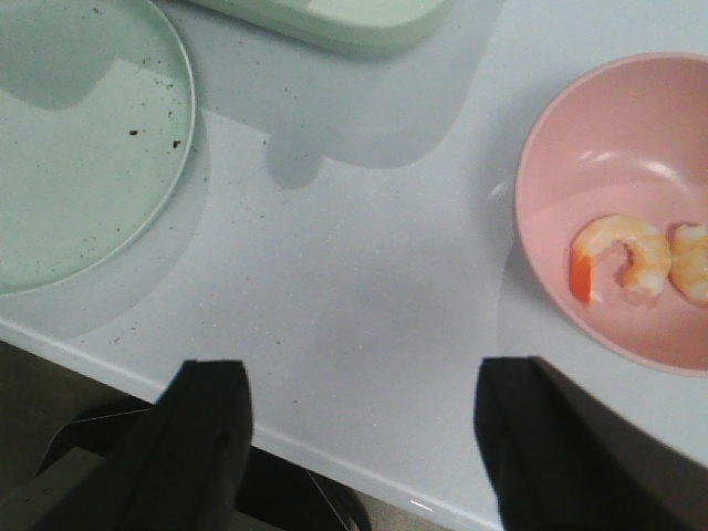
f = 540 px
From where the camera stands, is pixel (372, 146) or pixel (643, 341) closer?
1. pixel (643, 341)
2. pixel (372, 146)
1
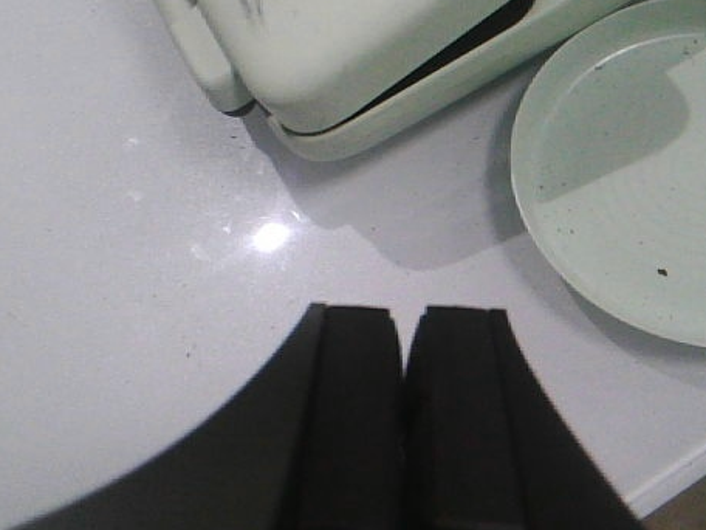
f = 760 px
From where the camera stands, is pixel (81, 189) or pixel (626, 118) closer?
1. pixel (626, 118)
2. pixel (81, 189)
1
